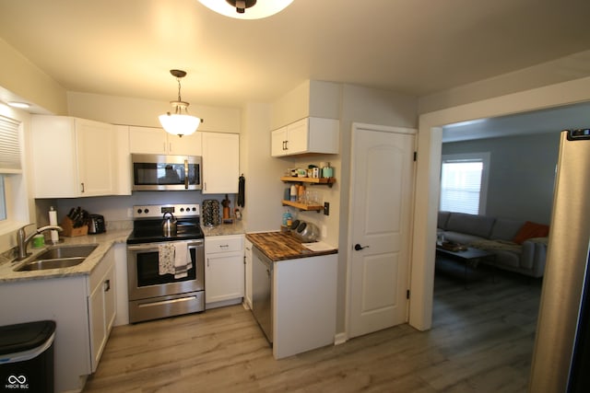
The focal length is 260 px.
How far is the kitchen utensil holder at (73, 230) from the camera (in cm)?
282.6
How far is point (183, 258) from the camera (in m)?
2.922
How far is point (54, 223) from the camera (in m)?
2.635
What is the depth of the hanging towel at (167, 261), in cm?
285.9
